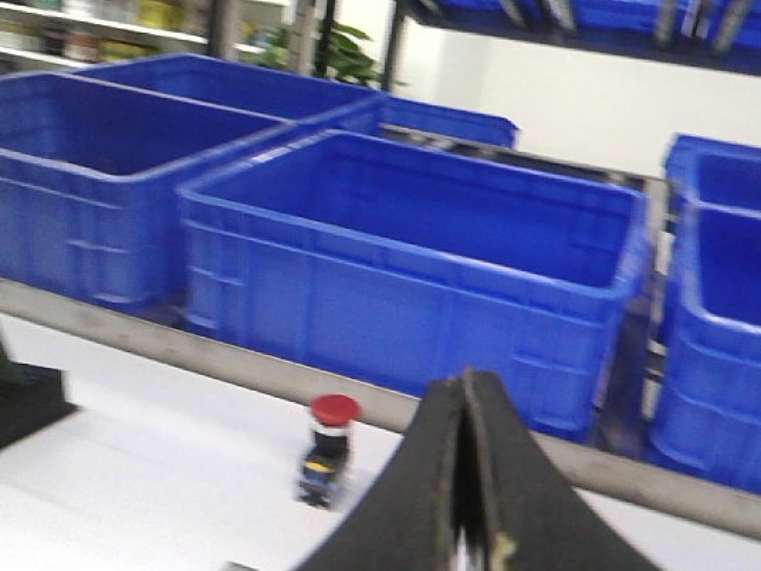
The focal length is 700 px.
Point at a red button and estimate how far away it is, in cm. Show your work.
Position in the image: (332, 409)
Edge pixels: (311, 411), (359, 411)
Apparent size = 359 − 311 = 48 px
Actual size ≈ 3.5 cm
Distance = focal length × actual size ÷ apparent size = 700 × 3.5 ÷ 48 = 51.0 cm
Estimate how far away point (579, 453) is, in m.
0.604
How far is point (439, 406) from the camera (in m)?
0.101
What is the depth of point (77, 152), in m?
1.068
